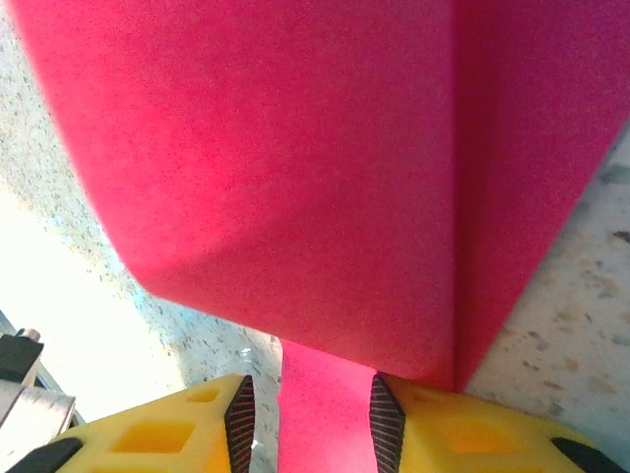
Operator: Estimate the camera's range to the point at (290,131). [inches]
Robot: I'd estimate 3.1 in.
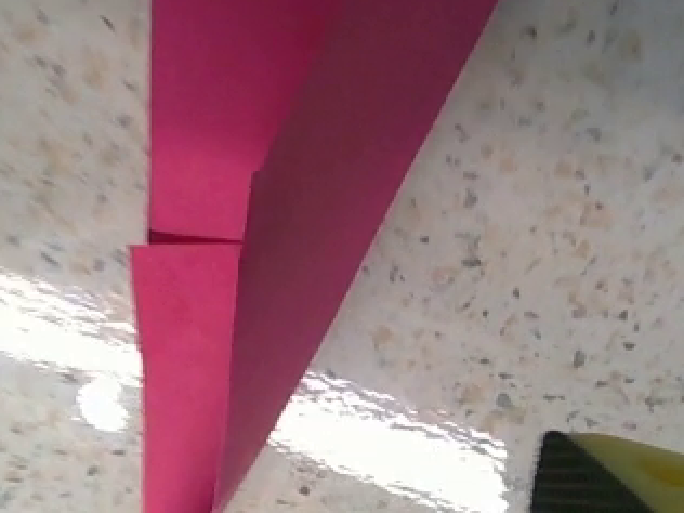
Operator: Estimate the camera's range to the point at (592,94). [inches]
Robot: I'd estimate 5.8 in.
